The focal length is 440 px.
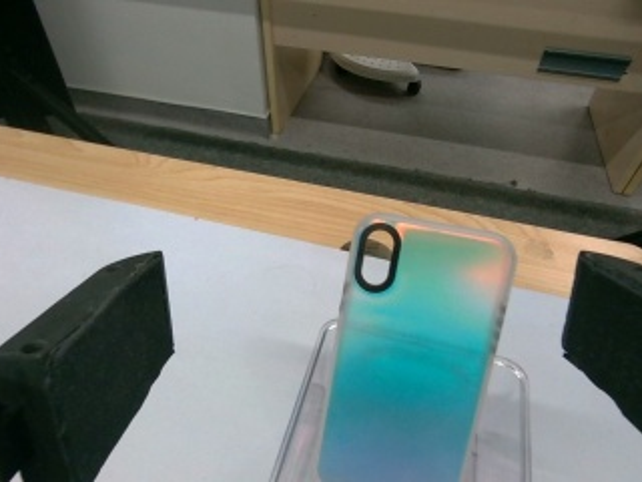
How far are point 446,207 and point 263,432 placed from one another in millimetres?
1189

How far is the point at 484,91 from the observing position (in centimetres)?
184.9

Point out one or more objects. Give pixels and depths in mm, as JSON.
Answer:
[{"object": "iridescent teal phone case", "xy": [416, 352], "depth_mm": 202}]

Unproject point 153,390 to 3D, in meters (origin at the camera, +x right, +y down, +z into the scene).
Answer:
(-0.104, 0.093, 0.271)

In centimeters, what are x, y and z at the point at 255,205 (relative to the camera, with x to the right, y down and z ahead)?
(-6.3, -3.4, 42.2)

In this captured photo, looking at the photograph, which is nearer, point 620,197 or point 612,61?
point 612,61

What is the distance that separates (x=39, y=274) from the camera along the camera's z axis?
0.34 meters

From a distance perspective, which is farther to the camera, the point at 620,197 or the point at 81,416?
the point at 620,197

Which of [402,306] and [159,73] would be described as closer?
[402,306]

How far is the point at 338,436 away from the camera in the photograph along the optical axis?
216 millimetres

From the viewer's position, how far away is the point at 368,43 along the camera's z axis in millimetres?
1281

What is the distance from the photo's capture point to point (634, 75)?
1127 mm

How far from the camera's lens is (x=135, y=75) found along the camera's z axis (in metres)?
1.57

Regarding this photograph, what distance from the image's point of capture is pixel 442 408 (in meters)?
0.20

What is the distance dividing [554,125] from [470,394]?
5.812 feet

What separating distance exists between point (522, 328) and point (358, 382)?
0.15 metres

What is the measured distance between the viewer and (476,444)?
248 mm

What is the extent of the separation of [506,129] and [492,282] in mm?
1644
